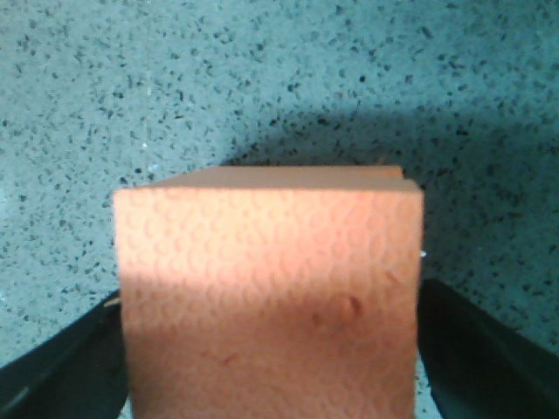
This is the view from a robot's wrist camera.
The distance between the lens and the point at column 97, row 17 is 145 mm.
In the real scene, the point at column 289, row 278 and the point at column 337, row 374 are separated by 21 mm, point to point.
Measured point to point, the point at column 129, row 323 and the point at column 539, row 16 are 132 mm apart.
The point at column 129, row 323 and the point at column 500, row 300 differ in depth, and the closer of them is the point at column 129, row 323.
